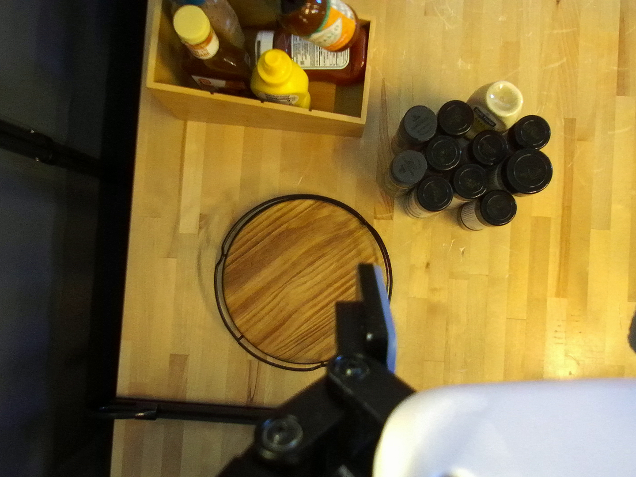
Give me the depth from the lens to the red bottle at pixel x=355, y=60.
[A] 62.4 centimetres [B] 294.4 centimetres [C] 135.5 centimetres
[A]

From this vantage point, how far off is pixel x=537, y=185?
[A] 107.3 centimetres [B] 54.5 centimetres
[B]

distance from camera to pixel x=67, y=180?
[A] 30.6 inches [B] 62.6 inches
[A]

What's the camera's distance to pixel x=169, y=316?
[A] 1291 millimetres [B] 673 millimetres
[B]

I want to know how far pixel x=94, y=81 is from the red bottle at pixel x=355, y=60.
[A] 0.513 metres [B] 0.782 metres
[A]

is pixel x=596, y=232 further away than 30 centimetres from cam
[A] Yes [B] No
[A]

